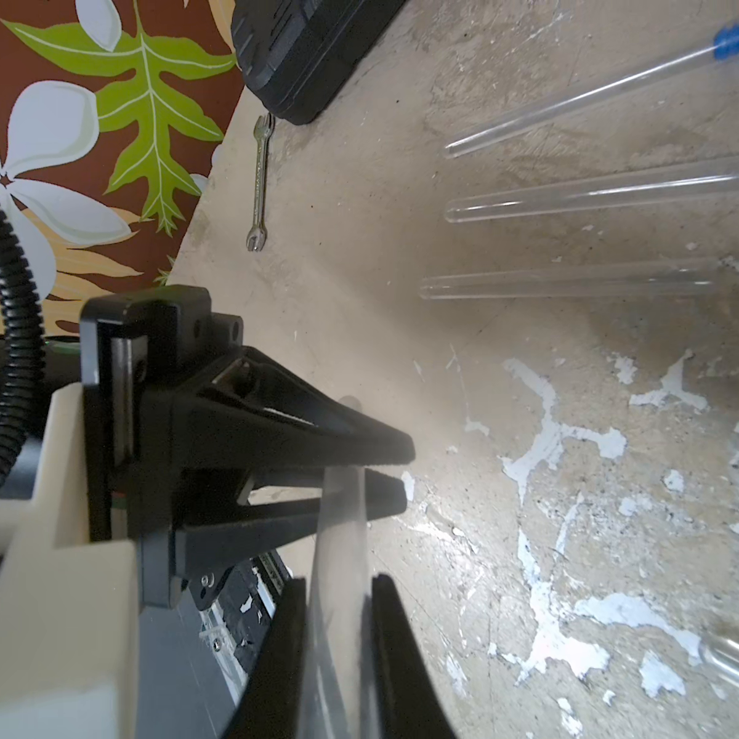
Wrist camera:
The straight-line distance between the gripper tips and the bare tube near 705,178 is 0.235 m.
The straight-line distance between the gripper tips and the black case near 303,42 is 0.384 m.
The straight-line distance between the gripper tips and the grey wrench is 0.386 m.
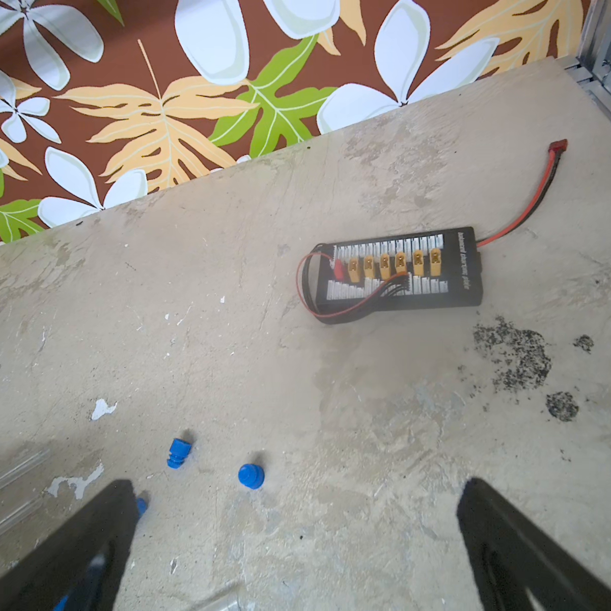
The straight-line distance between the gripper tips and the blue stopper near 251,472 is 0.183 m.
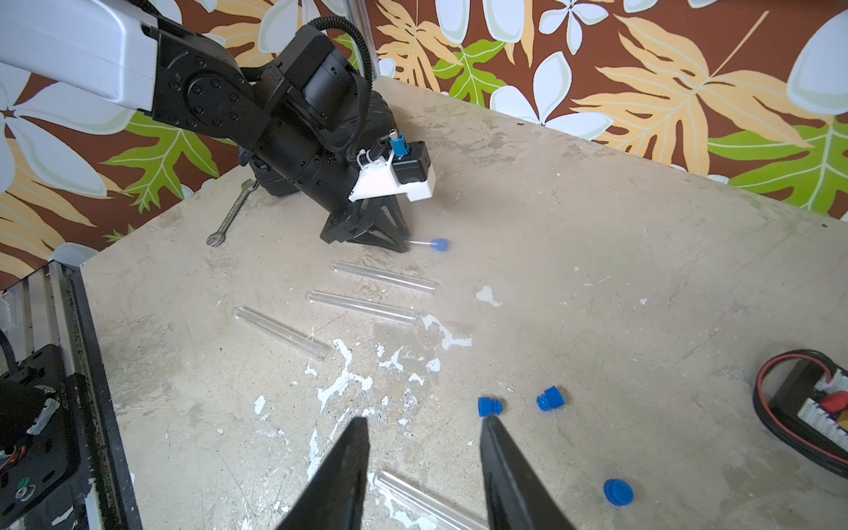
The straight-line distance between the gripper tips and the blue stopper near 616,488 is 0.224 m.
